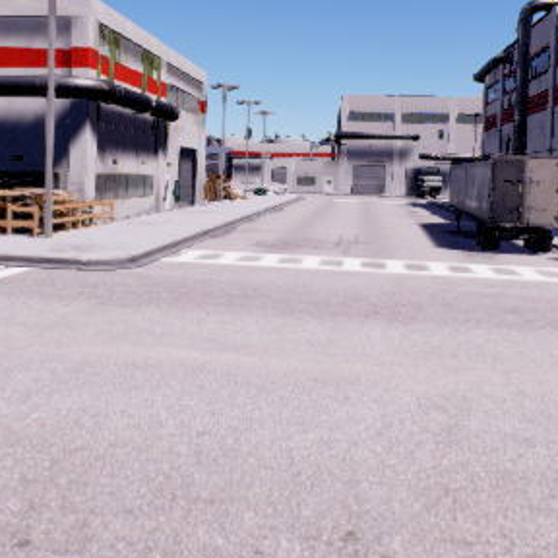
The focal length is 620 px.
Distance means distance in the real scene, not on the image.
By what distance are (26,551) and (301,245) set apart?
21367 mm

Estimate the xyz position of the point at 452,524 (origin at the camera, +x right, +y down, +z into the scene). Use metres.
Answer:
(1.49, 2.06, 5.69)

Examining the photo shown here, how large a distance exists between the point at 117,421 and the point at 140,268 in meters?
11.4

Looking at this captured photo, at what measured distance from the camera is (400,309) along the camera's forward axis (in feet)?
46.6

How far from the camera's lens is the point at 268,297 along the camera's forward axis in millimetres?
14981

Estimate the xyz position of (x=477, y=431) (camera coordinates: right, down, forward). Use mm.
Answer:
(2341, 1735, 7661)

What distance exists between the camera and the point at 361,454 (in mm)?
6935

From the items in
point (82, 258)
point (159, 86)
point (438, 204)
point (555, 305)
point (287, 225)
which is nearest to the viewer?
point (555, 305)

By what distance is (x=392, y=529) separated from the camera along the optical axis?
556 cm

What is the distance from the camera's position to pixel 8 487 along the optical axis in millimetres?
5985

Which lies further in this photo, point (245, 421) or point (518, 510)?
point (245, 421)

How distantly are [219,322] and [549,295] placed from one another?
920 cm

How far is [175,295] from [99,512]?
9.37 m

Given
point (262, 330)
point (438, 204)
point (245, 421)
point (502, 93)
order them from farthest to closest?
point (438, 204)
point (502, 93)
point (262, 330)
point (245, 421)

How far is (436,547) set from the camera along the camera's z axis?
17.5 ft

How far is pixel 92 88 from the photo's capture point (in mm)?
28021

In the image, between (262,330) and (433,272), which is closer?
(262,330)

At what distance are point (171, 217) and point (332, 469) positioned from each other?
96.2ft

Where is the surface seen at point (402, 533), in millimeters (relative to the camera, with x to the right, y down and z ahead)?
(1022, 2071, 5514)

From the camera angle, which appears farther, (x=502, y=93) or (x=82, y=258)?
(x=502, y=93)

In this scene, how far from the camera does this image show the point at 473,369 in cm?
1002

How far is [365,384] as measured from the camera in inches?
359

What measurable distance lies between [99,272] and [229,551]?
13.5 meters
